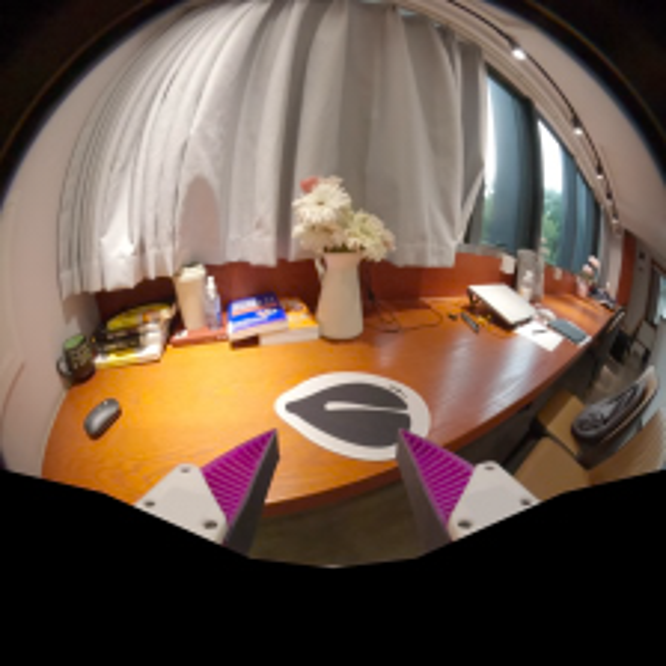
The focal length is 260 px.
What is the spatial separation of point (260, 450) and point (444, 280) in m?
1.057

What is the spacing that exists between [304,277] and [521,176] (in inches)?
61.03

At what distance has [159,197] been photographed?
16.17 inches

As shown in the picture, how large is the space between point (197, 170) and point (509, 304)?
1.115 metres

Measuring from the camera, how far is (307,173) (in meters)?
0.566

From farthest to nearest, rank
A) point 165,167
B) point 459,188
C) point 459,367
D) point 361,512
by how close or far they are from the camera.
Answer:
point 361,512
point 459,188
point 459,367
point 165,167

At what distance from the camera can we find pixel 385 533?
0.828m

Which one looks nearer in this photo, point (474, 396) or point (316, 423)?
point (316, 423)

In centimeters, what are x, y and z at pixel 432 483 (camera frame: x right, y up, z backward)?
(4.2, -6.5, -9.2)

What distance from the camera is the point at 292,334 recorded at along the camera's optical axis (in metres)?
0.628

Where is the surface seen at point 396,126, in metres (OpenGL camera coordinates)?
(0.189, 0.614, -0.572)

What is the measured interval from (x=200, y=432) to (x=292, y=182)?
0.595 m

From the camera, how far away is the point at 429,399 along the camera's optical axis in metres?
0.458

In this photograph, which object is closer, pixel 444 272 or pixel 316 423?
pixel 316 423

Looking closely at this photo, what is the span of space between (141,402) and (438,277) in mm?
1070

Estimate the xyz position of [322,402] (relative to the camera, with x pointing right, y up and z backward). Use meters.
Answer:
(-0.019, -0.123, -0.443)

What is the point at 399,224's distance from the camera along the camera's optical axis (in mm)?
682

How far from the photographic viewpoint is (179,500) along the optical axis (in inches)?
2.66

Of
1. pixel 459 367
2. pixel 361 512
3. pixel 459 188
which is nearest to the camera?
pixel 459 367

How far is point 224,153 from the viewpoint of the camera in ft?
1.643

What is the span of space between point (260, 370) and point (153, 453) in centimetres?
28.3

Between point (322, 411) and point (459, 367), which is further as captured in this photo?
point (459, 367)

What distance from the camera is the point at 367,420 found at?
407 mm
